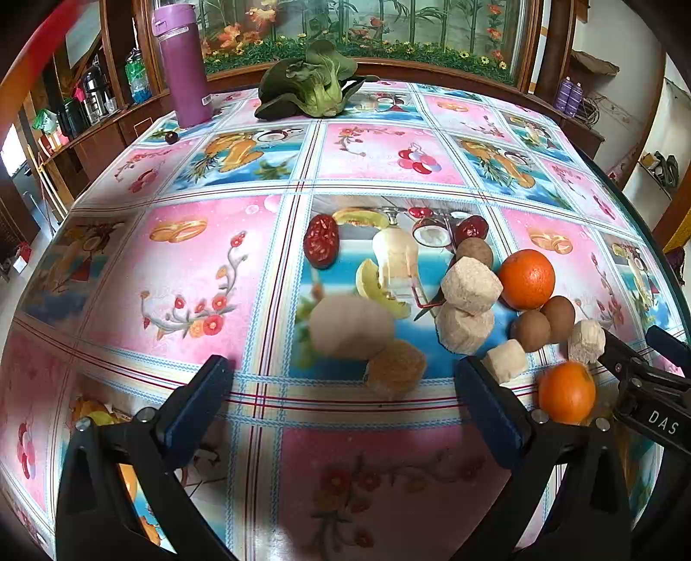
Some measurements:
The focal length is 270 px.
- If you traced a finger across the picture starting from its right side, would it hit the wrinkled red date after the larger round orange at (526,278)?
- yes
- Suppose the larger round orange at (526,278) stays put and the tan disc is blown away from it. Would the tan disc drift to the right in the photo?
- no
- Moving your eyes upward from the bottom of the picture, which do you hit first: the larger round orange at (526,278) or the tan disc?
- the tan disc
